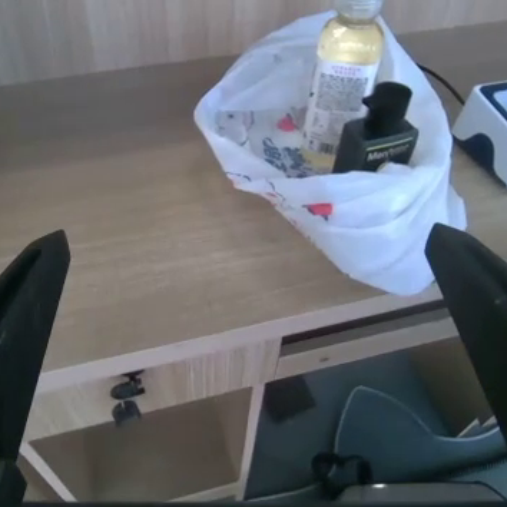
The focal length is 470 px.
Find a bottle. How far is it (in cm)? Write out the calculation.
Pixel: (378, 142)
Opposite edges: (348, 123), (415, 141)
Size in the image = √((415 - 348)² + (141 - 123)²) = 69 px
Actual size ≈ 6.0 cm
Distance = focal length × actual size / size in the image = 470 × 6.0 / 69 = 40.9 cm
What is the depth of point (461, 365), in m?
0.962
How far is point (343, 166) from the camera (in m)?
0.435
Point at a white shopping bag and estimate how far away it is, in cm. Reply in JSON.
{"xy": [365, 214], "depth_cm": 36.4}
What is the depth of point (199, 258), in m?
0.440
